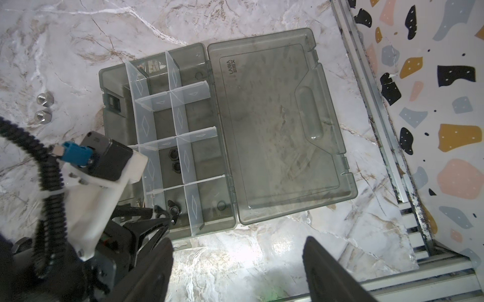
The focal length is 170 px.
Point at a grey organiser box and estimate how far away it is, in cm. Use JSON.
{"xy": [241, 109], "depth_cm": 32.5}
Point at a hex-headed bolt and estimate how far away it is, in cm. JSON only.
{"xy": [42, 115], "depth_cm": 34.8}
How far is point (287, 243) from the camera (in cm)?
29.1
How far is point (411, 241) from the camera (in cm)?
28.9
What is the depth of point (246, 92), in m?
0.328
